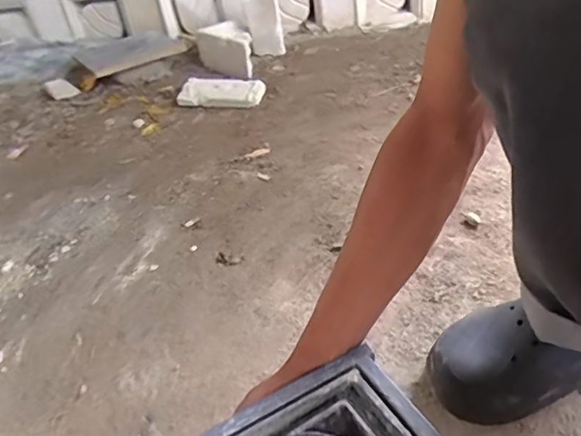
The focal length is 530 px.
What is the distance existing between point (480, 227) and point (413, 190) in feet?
1.315

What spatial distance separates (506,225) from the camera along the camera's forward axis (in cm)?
79.7

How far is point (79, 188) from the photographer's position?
41.77 inches

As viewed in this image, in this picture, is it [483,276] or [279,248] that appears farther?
[279,248]

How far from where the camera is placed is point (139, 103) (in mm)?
1404

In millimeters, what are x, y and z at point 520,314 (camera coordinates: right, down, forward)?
(250, 105, 559)

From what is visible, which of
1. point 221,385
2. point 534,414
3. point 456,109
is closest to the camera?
point 456,109

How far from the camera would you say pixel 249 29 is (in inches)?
59.95

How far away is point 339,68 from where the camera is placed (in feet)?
4.527

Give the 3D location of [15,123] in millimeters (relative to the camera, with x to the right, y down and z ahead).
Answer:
(-684, -236, 1358)

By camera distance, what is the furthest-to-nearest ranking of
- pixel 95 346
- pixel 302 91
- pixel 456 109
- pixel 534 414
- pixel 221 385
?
pixel 302 91 > pixel 95 346 > pixel 221 385 > pixel 534 414 > pixel 456 109

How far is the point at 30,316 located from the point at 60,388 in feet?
0.515

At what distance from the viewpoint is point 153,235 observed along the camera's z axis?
0.888 meters

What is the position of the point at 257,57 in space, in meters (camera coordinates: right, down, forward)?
(-0.092, -0.455, 1.501)

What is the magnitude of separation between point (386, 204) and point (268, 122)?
81.3 cm

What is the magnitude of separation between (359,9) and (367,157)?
887mm

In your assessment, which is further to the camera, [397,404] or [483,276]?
[483,276]

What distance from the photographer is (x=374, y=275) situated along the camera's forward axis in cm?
45.2

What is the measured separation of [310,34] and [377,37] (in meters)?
0.259

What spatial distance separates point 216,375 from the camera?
0.635 metres

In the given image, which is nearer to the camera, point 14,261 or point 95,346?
point 95,346

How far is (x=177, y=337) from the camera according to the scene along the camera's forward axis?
0.690 meters

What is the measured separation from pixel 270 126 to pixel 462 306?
66.8cm
